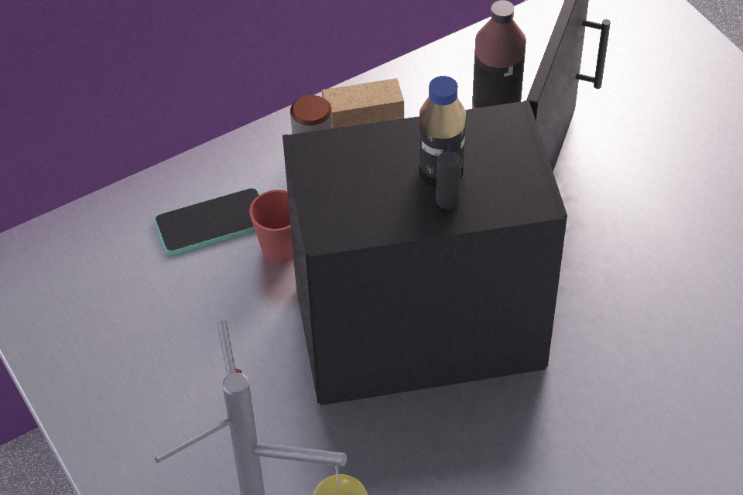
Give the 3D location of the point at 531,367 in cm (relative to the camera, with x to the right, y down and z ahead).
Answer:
(19.2, 14.5, 185.2)

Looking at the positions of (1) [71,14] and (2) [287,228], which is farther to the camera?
(1) [71,14]

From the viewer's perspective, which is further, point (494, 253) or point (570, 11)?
point (570, 11)

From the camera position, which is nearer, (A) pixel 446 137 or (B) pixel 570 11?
(A) pixel 446 137

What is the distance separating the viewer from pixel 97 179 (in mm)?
2457

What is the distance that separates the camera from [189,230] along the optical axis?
1.996 meters

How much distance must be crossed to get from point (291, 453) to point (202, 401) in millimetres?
383

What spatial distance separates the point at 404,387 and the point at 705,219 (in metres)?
0.475

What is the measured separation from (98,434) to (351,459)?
301 mm

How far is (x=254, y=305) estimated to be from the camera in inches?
75.91

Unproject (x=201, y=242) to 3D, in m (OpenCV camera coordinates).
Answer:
(-0.219, -0.006, 1.983)

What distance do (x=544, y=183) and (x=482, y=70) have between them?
413 millimetres

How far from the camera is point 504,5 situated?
1993 millimetres

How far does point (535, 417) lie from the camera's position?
181.9 cm

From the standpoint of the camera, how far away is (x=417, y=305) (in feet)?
5.616

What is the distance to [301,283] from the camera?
5.869 ft

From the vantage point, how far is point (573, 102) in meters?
2.089
